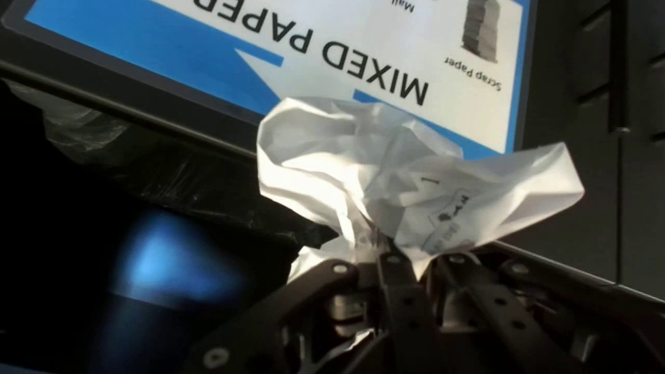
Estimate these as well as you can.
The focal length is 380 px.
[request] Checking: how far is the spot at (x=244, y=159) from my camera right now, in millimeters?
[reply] about 204 mm
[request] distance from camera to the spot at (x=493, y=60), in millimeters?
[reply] about 268 mm
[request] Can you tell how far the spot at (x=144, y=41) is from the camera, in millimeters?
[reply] about 194 mm
